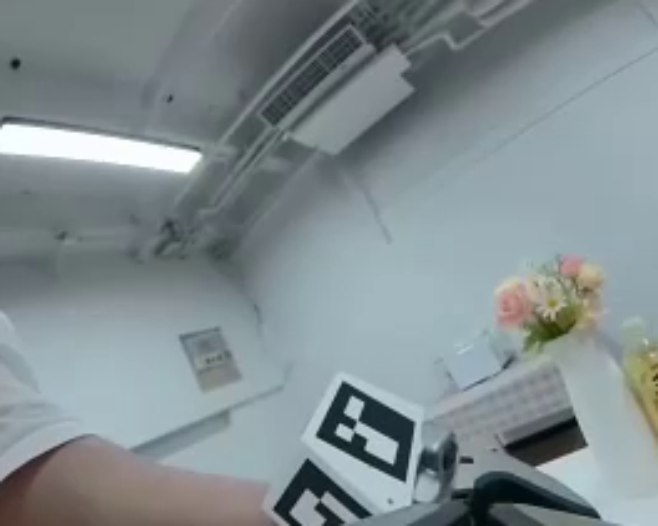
[request] Pixel (240, 148) and pixel (552, 190): which of them is farther from the lens?
(A) pixel (240, 148) (B) pixel (552, 190)
[reply] (A) pixel (240, 148)
[request] Using depth, how far is pixel (240, 148) from pixel (596, 405)?
(A) 4.9 ft (B) 10.4 ft
[reply] (B) 10.4 ft
[request] I'd like to know the distance between pixel (552, 190) and pixel (355, 180).
(A) 1.1 ft (B) 3.1 ft (C) 5.2 ft (D) 1.8 ft
[reply] (C) 5.2 ft
